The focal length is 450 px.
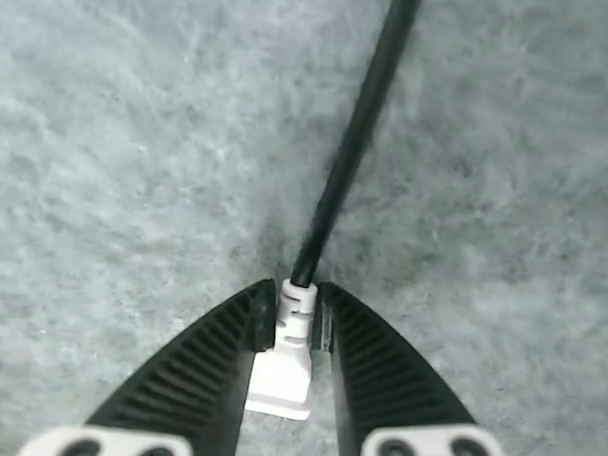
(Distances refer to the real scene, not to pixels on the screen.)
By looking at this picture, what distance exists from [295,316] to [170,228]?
44 mm

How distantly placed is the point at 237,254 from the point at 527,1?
0.096 meters

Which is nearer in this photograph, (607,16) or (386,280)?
(607,16)

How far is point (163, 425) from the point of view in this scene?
0.080 meters

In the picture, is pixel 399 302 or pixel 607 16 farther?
pixel 399 302

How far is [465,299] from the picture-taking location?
13.1 centimetres

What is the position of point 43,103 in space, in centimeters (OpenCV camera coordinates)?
(-7.1, -3.4, 12.2)

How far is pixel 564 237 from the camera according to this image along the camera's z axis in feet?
0.399

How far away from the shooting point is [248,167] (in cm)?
12.1

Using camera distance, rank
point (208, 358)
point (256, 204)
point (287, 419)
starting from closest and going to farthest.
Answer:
point (208, 358), point (256, 204), point (287, 419)

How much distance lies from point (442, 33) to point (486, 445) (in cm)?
8.6

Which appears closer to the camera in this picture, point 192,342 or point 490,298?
point 192,342

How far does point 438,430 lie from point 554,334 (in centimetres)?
7.6

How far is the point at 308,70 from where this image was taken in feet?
0.366

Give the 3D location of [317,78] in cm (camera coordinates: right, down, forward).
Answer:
(0.3, -3.7, 11.2)

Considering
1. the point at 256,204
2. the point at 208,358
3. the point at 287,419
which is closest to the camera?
the point at 208,358

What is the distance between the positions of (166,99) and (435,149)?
0.071 meters

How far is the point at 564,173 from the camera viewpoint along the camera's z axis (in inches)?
4.52

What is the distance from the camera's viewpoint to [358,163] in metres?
0.116

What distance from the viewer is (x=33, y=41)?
0.380ft

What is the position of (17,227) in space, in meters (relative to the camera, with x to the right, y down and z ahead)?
(-0.086, 0.000, 0.135)

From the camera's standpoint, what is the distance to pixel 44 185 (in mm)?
130

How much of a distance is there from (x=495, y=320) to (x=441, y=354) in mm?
19
